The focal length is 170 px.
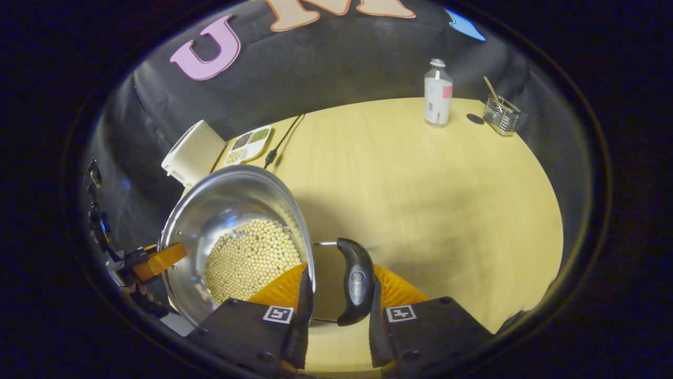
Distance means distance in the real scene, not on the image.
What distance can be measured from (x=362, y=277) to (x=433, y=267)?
6.43 inches

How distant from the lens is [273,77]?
1.114 feet

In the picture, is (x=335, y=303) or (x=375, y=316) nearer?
(x=375, y=316)

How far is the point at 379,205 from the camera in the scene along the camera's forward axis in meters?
0.272

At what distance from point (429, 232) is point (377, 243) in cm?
8.3

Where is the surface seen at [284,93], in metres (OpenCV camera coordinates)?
(-0.158, -0.339, 0.403)

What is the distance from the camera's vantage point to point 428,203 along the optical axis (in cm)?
24.9

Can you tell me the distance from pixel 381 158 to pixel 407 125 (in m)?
0.145

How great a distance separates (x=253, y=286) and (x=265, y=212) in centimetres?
11.8

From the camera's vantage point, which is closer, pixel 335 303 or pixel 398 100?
pixel 335 303

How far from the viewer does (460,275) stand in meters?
0.170

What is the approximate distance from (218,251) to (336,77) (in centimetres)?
53.7

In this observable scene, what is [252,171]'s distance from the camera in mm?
181

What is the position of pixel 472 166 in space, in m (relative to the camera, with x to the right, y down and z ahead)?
(0.272, -0.063, 0.256)

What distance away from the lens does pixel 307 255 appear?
4.59 inches

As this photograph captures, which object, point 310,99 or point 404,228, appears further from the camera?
point 310,99

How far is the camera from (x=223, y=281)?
175mm

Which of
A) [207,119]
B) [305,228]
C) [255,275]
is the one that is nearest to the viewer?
[305,228]

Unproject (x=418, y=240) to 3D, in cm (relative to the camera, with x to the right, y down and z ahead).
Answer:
(11.9, 7.8, 22.1)

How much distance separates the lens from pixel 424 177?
0.907 feet

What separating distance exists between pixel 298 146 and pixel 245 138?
0.757 feet

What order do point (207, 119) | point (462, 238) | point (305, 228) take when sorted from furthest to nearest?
point (207, 119), point (462, 238), point (305, 228)

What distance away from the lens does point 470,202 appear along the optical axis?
22.5 cm
